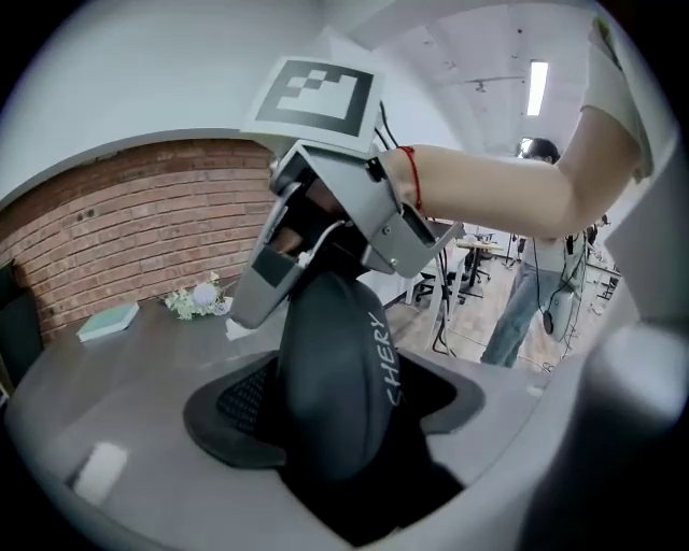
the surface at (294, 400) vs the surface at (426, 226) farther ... the surface at (426, 226)
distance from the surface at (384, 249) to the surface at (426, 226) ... 3.6 centimetres
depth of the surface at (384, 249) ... 10.0 centimetres
